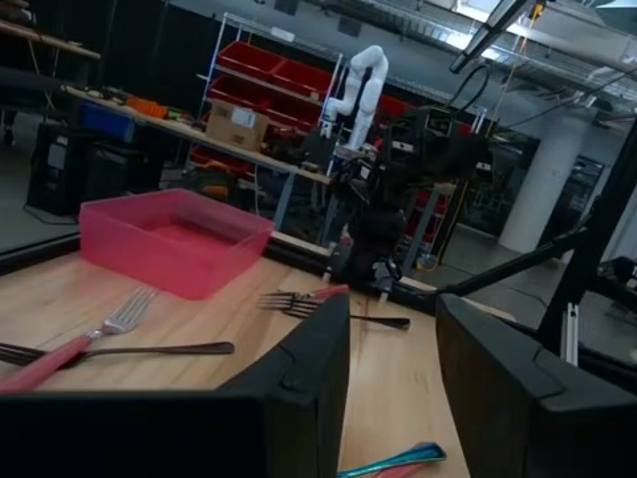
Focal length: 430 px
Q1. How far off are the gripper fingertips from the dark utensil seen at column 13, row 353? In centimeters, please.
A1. 37.5 centimeters

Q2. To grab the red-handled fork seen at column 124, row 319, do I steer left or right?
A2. left

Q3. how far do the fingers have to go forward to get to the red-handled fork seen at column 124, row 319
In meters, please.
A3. 0.294 meters

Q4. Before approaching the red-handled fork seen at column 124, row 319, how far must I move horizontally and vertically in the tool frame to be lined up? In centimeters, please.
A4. 26.1 centimeters left and 17.1 centimeters down

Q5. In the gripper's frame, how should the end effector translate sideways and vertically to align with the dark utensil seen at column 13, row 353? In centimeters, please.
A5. 29.0 centimeters left and 14.3 centimeters down

